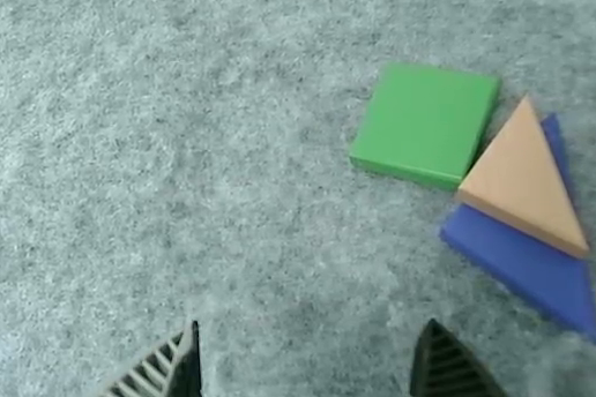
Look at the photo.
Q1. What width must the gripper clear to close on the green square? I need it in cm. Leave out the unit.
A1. 3.6

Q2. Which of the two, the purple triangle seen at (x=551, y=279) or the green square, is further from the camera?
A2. green square

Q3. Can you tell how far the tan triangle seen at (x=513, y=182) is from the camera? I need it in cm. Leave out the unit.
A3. 14.2

